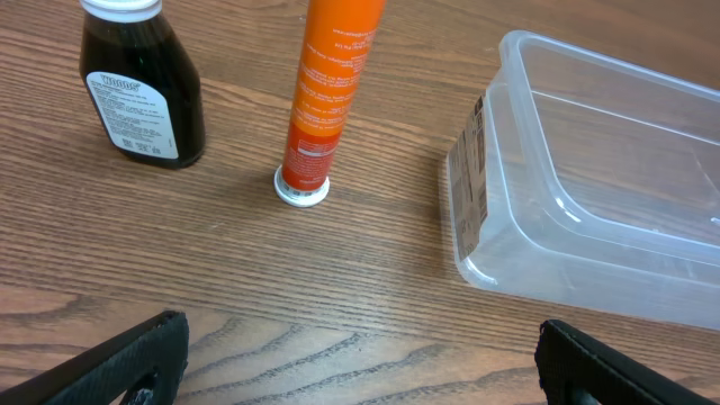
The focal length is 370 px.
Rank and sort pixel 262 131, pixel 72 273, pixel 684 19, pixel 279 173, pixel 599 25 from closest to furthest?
pixel 72 273
pixel 279 173
pixel 262 131
pixel 599 25
pixel 684 19

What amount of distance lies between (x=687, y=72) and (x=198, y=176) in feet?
2.105

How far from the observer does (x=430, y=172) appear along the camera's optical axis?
0.271m

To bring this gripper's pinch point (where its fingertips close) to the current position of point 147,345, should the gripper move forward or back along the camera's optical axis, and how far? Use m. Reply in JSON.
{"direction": "back", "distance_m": 0.017}

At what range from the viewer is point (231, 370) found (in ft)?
0.558

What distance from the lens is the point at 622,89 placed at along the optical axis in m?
0.233

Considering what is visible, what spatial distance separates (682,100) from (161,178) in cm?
33.5

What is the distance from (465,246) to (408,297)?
45 mm

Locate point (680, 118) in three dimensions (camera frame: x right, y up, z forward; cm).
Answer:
(22.4, 6.0, 25.5)

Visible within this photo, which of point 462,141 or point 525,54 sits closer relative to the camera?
point 525,54

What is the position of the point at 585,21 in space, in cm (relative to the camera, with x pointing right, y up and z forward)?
(30.9, 25.1, 49.9)

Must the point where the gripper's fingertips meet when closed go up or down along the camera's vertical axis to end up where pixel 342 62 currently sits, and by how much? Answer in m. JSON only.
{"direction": "up", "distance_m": 0.089}

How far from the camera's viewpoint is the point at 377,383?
7.26 inches

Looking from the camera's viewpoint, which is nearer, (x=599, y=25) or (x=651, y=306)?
(x=651, y=306)

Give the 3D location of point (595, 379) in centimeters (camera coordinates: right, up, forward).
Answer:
(4.7, -3.5, 7.2)

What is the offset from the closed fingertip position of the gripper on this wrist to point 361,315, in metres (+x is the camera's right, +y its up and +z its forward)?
(0.001, -0.028, 0.106)

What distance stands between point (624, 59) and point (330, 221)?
48.2 centimetres

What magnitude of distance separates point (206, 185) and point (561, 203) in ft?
0.611

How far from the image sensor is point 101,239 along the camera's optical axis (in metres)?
0.185

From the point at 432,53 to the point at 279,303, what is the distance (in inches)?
11.05

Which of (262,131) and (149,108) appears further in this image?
(262,131)

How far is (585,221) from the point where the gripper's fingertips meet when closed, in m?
0.104

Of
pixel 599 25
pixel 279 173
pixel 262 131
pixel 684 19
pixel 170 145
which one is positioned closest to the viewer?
pixel 170 145

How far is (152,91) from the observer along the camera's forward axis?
165 millimetres

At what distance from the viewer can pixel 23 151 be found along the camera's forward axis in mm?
197

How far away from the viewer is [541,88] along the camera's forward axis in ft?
0.761

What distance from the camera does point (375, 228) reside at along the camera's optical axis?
0.762ft
